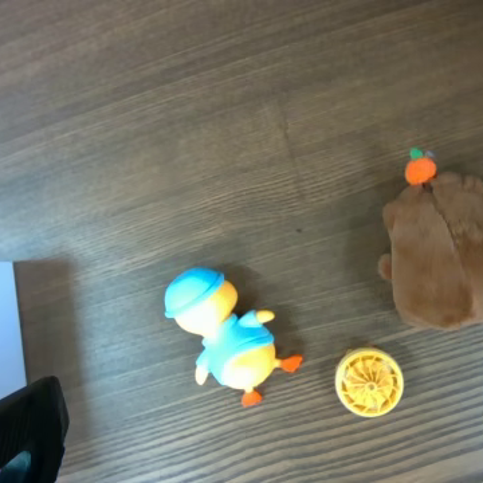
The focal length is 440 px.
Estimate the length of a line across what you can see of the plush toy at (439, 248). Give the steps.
Actual size ≈ 12.0 cm
Edges: (408, 168), (469, 324)
Size in pixels = √((469 - 408)² + (324 - 168)²) = 168 px
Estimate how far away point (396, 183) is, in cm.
36.4
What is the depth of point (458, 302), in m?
0.276
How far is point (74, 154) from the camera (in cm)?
39.3
